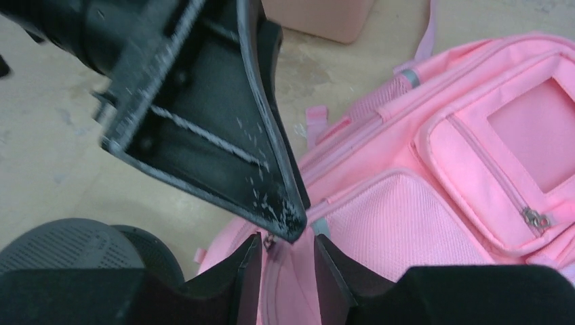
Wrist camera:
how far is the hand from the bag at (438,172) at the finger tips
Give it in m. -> 0.120
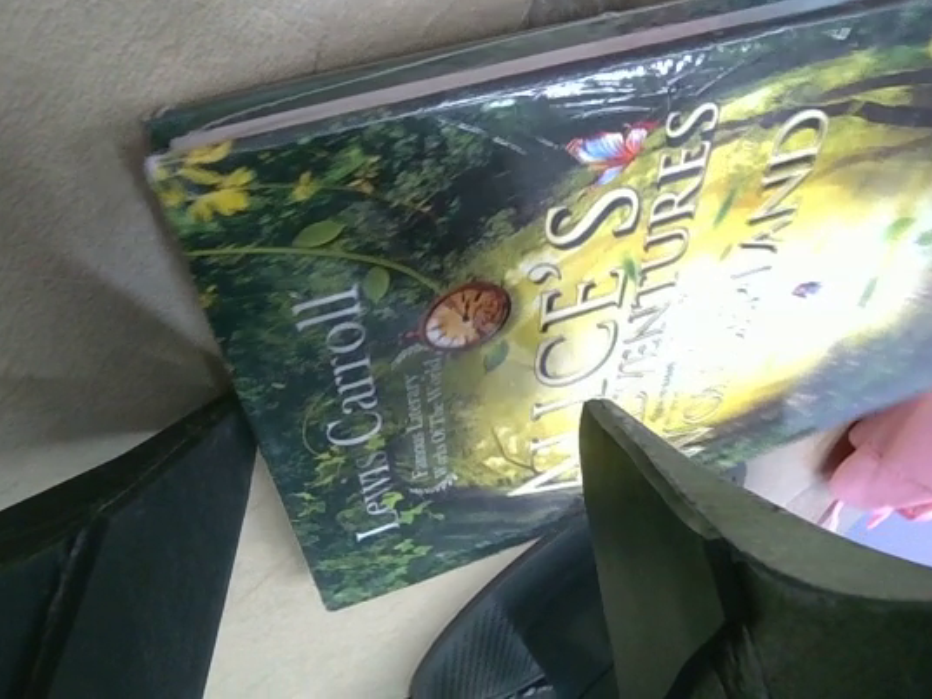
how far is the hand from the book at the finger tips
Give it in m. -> 0.065
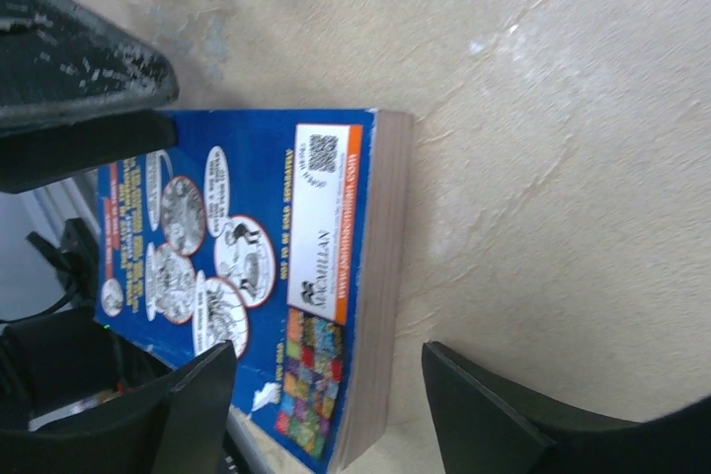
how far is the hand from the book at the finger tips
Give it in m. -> 0.064
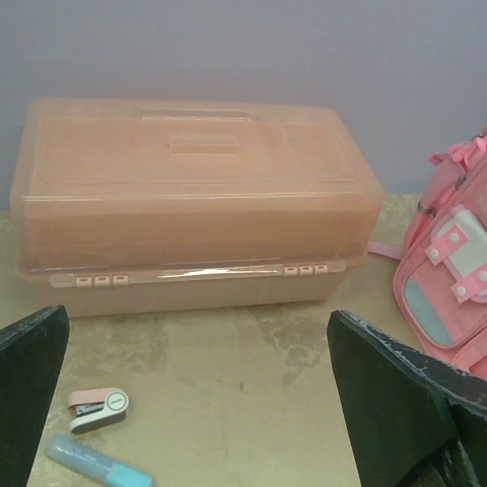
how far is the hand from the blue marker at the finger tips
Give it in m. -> 0.390
